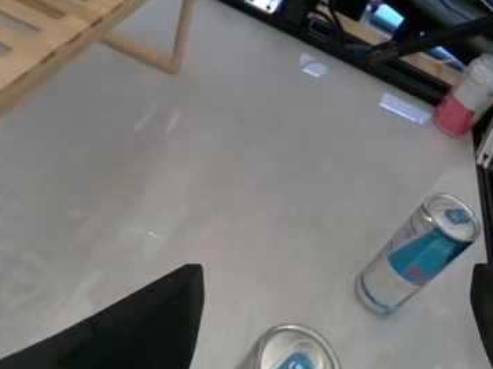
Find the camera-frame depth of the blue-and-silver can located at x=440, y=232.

35.5cm

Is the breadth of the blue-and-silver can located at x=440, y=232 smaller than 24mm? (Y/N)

N

